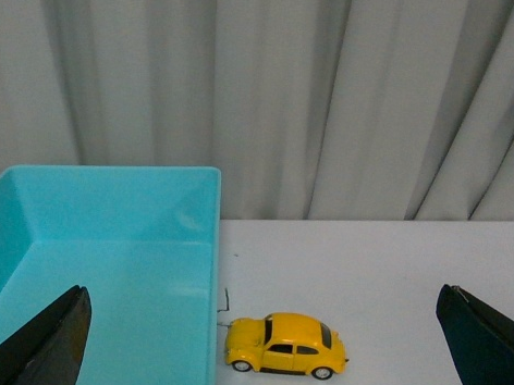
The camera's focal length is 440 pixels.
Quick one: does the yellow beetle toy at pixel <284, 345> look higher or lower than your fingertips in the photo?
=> lower
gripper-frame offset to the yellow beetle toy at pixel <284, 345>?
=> 4.7 centimetres right, 22.0 centimetres down, 17.6 centimetres forward
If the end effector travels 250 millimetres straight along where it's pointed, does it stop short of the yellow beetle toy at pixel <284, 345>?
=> no
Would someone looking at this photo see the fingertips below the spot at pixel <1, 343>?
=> no
